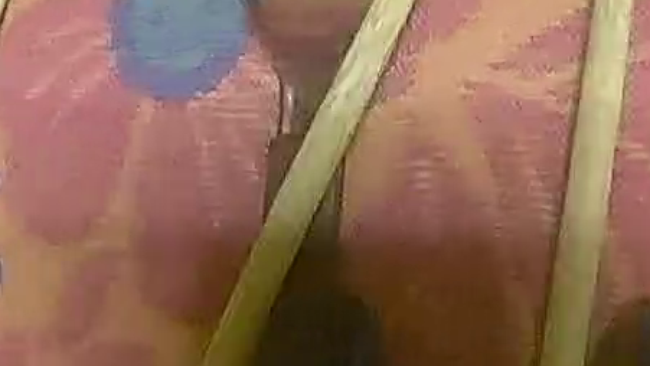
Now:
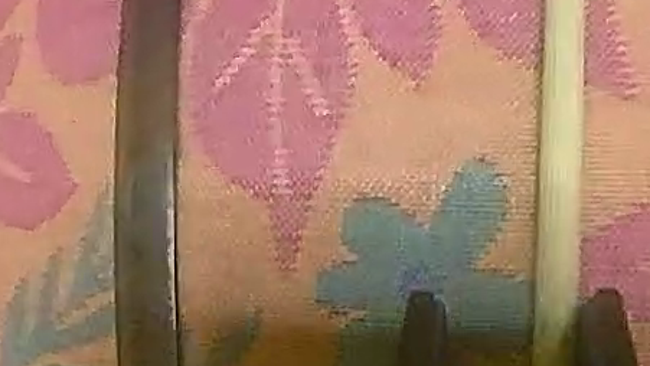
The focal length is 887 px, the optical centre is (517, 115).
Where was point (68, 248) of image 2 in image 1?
out of view
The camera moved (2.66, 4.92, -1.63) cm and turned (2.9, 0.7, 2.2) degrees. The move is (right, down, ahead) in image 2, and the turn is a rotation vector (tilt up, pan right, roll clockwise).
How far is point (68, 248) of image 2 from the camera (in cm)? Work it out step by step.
Match in image 1: out of view, so can't triangulate
Depth by eye ≈ 14.3 cm
